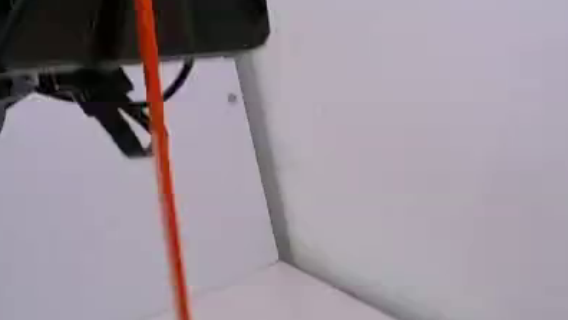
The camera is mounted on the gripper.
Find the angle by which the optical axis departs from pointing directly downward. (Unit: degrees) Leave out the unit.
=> 77
